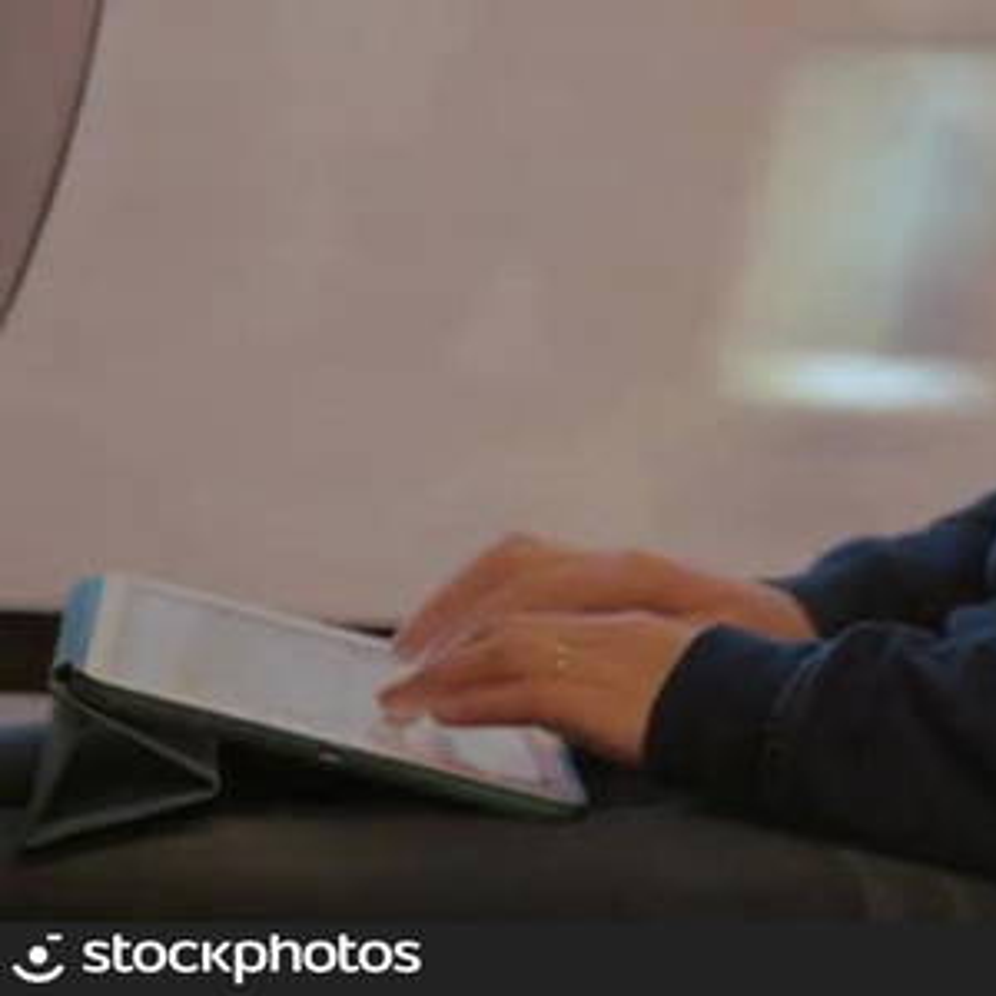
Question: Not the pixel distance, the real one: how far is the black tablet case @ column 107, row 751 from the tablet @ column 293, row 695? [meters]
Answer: It comes to 0.10 m.

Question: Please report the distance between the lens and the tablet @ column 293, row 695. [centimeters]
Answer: About 153 cm from the camera.

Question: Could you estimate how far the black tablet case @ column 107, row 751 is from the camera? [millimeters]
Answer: It's roughly 1450 mm from the lens.

